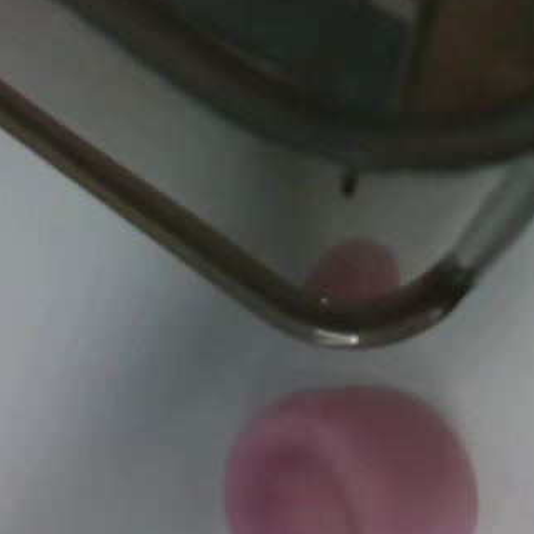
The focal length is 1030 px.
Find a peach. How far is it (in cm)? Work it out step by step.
Pixel: (351, 483)
Edge pixels: (227, 468), (471, 468)
Size in pixels = 471 - 227 = 244 px
Real size: about 7.2 cm
Distance = focal length * real size / size in pixels = 1030 * 7.2 / 244 = 30.4 cm
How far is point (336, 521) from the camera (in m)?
0.296
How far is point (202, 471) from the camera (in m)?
0.323
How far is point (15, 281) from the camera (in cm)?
34.3
